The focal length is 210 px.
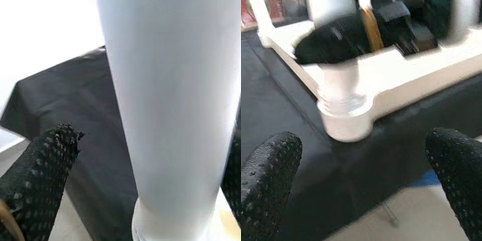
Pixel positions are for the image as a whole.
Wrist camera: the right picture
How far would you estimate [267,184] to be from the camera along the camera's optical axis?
6.2 cm

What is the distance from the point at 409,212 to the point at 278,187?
0.901 m

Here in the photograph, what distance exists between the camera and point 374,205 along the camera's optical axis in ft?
0.736

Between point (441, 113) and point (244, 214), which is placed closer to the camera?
point (244, 214)

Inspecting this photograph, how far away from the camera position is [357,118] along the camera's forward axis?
18.9 cm

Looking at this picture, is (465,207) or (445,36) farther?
(445,36)

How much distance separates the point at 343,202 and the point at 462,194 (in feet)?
0.475

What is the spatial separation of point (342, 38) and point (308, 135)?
0.129m

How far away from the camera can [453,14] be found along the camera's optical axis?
0.354 feet

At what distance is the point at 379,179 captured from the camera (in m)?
0.215

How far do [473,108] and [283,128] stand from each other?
240 millimetres

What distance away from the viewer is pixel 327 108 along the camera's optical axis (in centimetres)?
18.7

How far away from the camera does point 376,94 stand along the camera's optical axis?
20.8 cm

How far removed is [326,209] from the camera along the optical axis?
0.190 metres

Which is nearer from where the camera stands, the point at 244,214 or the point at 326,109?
the point at 244,214

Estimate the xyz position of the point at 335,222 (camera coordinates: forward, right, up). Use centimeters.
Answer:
(20.1, -2.6, -10.1)

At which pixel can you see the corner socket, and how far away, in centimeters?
(344, 118), 18.5 centimeters

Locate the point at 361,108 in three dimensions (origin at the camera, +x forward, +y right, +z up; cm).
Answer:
(18.9, 0.0, 1.1)
